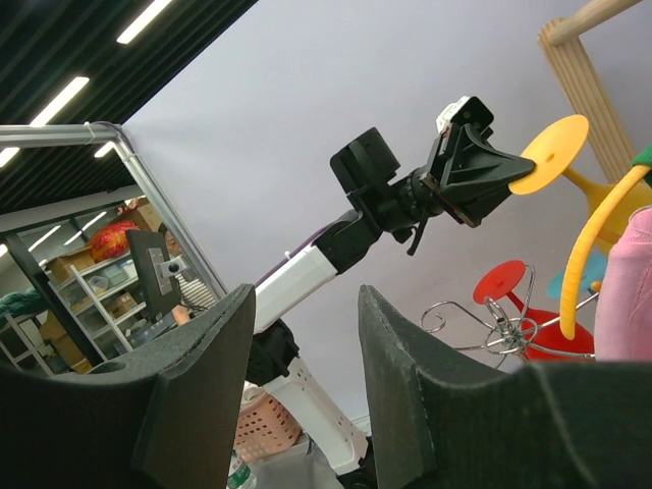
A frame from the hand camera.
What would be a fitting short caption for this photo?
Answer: Robot arm gripping a yellow disc
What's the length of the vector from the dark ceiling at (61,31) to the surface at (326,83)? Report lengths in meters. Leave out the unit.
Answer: 2.33
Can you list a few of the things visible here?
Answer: Robot arm, pink basket, shelves, monitor, ceiling lights
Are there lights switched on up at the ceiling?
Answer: Yes, several long lights are glowing on the ceiling.
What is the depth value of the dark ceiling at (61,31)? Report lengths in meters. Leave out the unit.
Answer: 2.30
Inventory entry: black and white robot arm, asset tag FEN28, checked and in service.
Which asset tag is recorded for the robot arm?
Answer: FEN28
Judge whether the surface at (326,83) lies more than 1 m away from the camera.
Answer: Nope.
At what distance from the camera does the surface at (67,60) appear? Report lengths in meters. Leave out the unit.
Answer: 2.56
